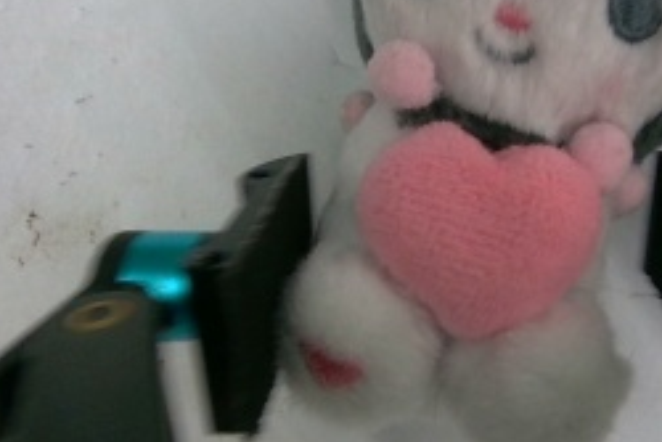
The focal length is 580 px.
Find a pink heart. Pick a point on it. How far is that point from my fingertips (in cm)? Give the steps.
Where the fingertips would meet: pixel (466, 204), depth ≈ 11.2 cm
Pink heart: pixel (477, 218), depth ≈ 6.6 cm
Forward = object depth - fingertip depth = 6.6 - 11.2 = -4.6 cm
Right of the fingertips ≈ -0.2 cm
Down from the fingertips ≈ -0.1 cm
Straight-line distance = √(forward² + right² + down²) = √((-4.6)² + (-0.2)² + (-0.1)²) = 4.6 cm
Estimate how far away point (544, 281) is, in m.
0.07
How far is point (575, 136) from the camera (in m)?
0.07
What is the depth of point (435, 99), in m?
0.08
